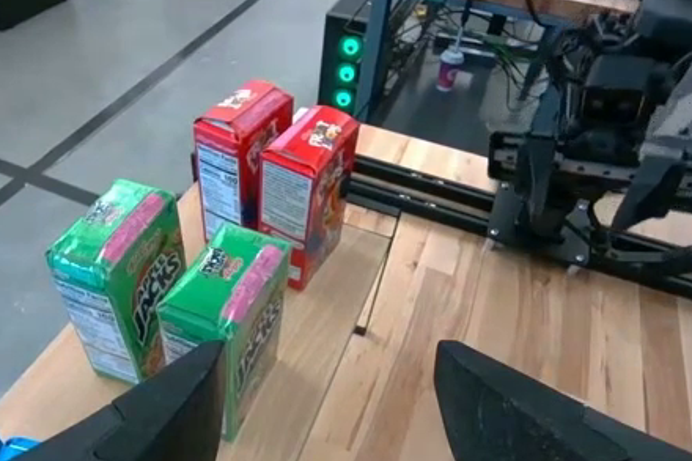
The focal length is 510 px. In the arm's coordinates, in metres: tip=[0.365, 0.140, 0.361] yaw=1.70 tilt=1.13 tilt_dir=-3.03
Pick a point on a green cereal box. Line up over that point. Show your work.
Green cereal box: at (115, 257)
Where the gripper would land: below the image
Gap right in the image ≈ -0.100 m
Gap up in the image ≈ 0.132 m
Image right, in the arm's axes = (cos(yaw), sin(yaw)) = (cos(1.70), sin(1.70)) = (-0.129, 0.992)
Image up, in the arm's axes = (-sin(yaw), cos(yaw)) = (-0.992, -0.129)
Move = gap right × image right + gap up × image up = -0.100 × (-0.129, 0.992) + 0.132 × (-0.992, -0.129) = (-0.118, -0.116) m
Goal = tip + move = (0.365, 0.140) + (-0.118, -0.116) = (0.247, 0.024) m
Length of the move = √((-0.118)² + (-0.116)²) = 0.165 m
Lined up before moving (within 0.02 m)? 0.165 ≥ 0.02, so no
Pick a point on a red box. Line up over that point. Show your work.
Red box: at (310, 154)
Where the gripper would land: below the image
Gap right in the image ≈ 0.004 m
Gap up in the image ≈ 0.226 m
Image right, in the arm's axes = (cos(yaw), sin(yaw)) = (cos(1.70), sin(1.70)) = (-0.129, 0.992)
Image up, in the arm's axes = (-sin(yaw), cos(yaw)) = (-0.992, -0.129)
Move = gap right × image right + gap up × image up = 0.004 × (-0.129, 0.992) + 0.226 × (-0.992, -0.129) = (-0.225, -0.025) m
Goal = tip + move = (0.365, 0.140) + (-0.225, -0.025) = (0.140, 0.115) m
Length of the move = √((-0.225)² + (-0.025)²) = 0.226 m
Lined up before moving (within 0.02 m)? 0.226 ≥ 0.02, so no
